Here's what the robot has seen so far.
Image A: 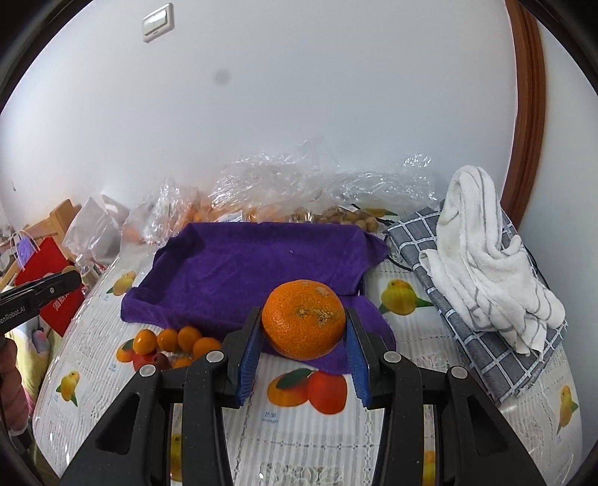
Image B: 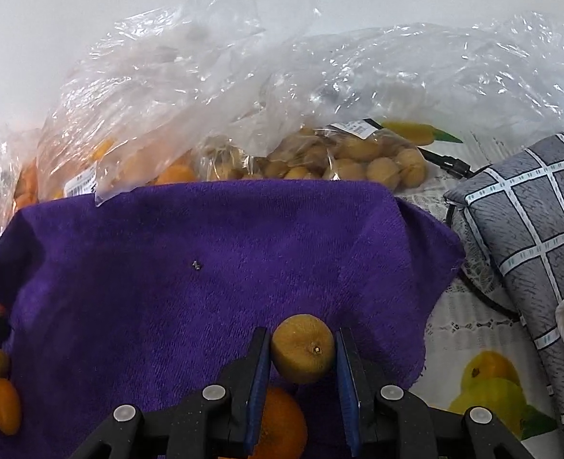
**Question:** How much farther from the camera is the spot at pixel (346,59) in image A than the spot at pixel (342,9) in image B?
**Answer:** 16.9 centimetres

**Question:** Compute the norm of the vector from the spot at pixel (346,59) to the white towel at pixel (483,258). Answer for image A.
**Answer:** 39.3 centimetres

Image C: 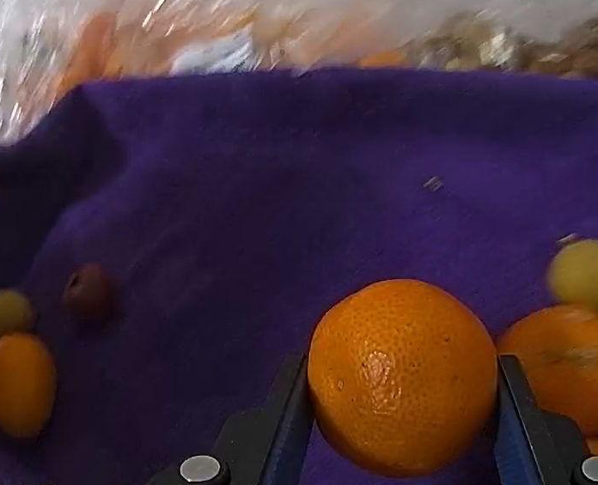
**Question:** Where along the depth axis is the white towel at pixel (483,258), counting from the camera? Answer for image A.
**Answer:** 21.4 centimetres

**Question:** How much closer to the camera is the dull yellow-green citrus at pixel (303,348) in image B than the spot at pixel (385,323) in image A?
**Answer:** 12.5 centimetres

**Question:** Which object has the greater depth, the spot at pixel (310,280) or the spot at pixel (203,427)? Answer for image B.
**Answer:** the spot at pixel (310,280)

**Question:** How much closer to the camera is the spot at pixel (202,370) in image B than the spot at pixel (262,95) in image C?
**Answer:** 11.3 centimetres

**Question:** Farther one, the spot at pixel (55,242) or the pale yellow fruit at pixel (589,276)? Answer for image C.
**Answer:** the spot at pixel (55,242)

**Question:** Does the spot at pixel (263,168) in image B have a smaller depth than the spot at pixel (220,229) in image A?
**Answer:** yes

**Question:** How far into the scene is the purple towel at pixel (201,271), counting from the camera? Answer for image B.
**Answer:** 17.2 centimetres

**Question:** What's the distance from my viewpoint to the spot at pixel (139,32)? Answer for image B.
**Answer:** 16.8 centimetres

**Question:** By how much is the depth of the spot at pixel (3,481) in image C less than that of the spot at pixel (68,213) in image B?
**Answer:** 5.5 centimetres

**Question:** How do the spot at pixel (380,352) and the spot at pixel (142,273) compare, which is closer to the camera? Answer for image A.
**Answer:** the spot at pixel (380,352)

